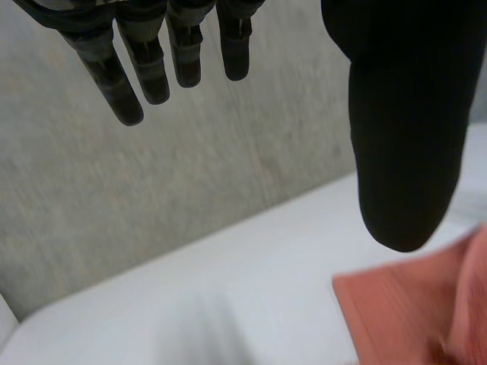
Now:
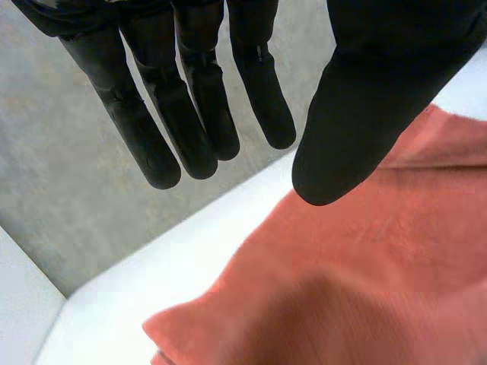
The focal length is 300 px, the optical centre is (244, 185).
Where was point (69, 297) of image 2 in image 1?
[23, 321]
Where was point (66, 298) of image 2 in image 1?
[19, 322]
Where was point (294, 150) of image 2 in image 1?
[313, 190]
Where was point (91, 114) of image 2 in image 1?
[96, 111]
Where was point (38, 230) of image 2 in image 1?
[3, 235]
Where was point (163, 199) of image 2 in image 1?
[160, 221]
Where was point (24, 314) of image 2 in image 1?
out of view
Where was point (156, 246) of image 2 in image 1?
[142, 277]
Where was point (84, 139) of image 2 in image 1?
[81, 138]
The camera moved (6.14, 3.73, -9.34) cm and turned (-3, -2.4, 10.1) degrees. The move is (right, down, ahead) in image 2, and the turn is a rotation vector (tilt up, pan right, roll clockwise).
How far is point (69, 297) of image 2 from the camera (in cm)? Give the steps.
In image 1: (23, 321)
Lens distortion: small
Without the rotation = (23, 321) rotated by (3, 2.4, -10.1) degrees = (71, 333)
Disparity in y = 333 - 297 = 36 px
Pixels from centre = 333 - 185 = 148 px
Depth = (focal length * move down - pixels from centre * move ahead) / disparity = (300 * 3.73 - 148 * (-9.34)) / 36 = (1119 - (-1382.32)) / 36 = 2501.32 / 36 = 69.5 cm
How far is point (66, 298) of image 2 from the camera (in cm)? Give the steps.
In image 1: (19, 322)
Lens distortion: small
Without the rotation = (19, 322) rotated by (3, 2.4, -10.1) degrees = (68, 334)
Disparity in y = 334 - 298 = 36 px
Pixels from centre = 334 - 185 = 149 px
Depth = (focal length * move down - pixels from centre * move ahead) / disparity = (300 * 3.73 - 149 * (-9.34)) / 36 = (1119 - (-1391.66)) / 36 = 2510.66 / 36 = 69.7 cm
